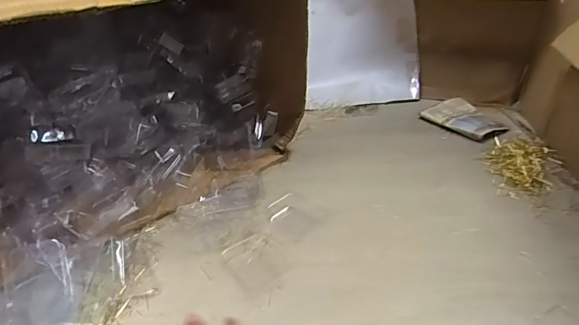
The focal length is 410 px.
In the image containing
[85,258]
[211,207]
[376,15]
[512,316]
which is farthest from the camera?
[376,15]

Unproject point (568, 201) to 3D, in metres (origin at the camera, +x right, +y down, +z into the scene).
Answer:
(0.461, 0.065, 0.680)

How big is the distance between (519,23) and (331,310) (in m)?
0.756

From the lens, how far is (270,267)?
57.2 centimetres

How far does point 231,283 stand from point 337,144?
0.410 metres

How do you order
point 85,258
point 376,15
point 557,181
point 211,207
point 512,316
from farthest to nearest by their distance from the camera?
point 376,15 > point 557,181 > point 211,207 > point 85,258 > point 512,316

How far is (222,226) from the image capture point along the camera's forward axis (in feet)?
2.095

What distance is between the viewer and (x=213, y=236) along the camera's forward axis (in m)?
0.627

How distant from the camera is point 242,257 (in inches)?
22.90

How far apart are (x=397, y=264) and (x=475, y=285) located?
101 mm

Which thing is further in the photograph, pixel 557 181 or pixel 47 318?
pixel 557 181

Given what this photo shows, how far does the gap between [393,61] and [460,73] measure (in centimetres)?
16.7

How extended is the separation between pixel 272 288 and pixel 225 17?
0.504m

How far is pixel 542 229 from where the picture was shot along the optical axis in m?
0.626

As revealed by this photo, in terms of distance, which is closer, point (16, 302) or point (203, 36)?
point (16, 302)

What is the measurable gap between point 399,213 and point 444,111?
1.140ft

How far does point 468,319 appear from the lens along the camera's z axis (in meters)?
0.493

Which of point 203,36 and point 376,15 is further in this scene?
point 376,15

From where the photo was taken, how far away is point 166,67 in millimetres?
702

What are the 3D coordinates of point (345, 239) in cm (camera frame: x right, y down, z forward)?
(8.5, 11.6, 61.6)

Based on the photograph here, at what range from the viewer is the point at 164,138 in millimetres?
696

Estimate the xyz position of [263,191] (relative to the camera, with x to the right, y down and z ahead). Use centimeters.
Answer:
(-4.4, 4.8, 69.4)

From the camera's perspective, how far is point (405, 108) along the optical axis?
3.120ft
